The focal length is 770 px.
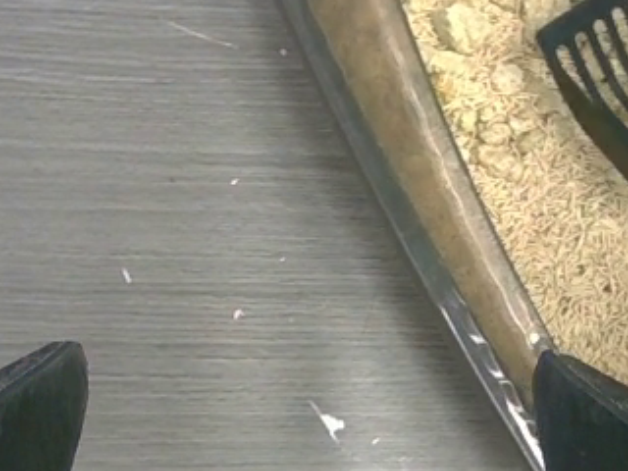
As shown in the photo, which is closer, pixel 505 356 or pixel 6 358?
pixel 505 356

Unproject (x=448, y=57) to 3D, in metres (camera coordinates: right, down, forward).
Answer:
(0.066, -0.087, 0.380)

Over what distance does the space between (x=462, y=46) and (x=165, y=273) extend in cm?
18.2

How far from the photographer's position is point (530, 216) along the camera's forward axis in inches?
14.82

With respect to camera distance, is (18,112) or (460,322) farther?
(18,112)

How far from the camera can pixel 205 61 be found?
392 mm

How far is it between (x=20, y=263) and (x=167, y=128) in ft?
0.32

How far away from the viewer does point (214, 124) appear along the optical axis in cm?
38.6

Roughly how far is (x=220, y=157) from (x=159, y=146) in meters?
0.03

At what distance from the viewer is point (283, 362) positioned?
0.37 metres

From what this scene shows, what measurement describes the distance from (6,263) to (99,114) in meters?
0.09

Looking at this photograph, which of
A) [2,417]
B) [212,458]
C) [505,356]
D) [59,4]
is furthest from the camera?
[59,4]

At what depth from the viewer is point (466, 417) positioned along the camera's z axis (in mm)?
367

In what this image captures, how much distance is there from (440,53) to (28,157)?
0.21m

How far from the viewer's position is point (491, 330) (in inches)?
11.79

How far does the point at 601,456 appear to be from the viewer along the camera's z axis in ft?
0.37

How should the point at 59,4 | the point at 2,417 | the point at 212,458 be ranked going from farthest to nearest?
the point at 59,4, the point at 212,458, the point at 2,417

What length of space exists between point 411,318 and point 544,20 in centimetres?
16.1

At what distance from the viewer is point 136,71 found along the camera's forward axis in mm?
389

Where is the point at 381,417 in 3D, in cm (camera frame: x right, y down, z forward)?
(3.2, 8.7, 36.4)

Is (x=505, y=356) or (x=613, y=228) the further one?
(x=613, y=228)

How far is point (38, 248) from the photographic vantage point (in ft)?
1.21

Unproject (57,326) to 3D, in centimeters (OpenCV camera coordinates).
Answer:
(-12.2, 4.3, 36.2)
